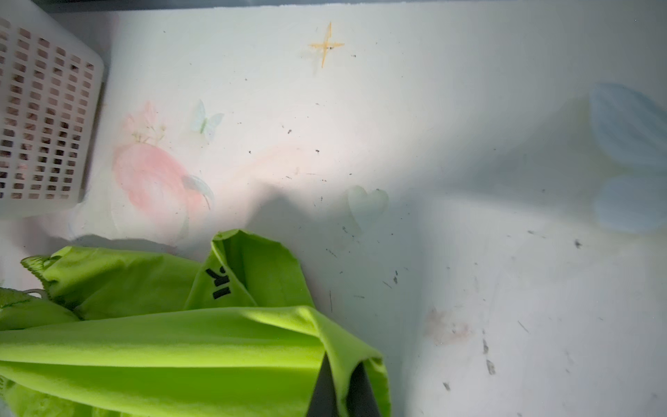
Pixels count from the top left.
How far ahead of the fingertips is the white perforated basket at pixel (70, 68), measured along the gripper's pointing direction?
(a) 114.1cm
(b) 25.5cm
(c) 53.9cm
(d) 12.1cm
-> b
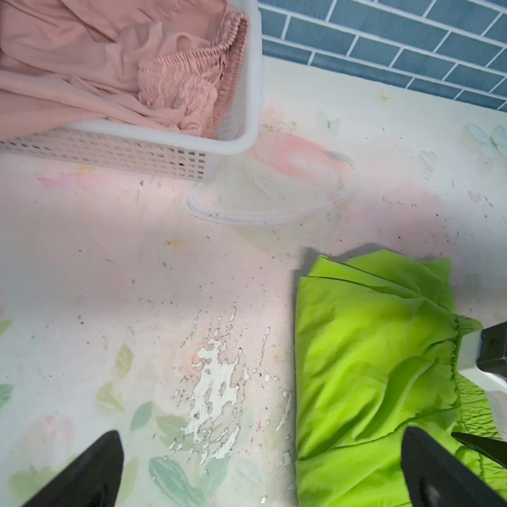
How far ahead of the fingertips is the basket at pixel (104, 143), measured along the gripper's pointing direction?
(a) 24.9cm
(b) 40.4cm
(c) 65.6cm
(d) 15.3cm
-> a
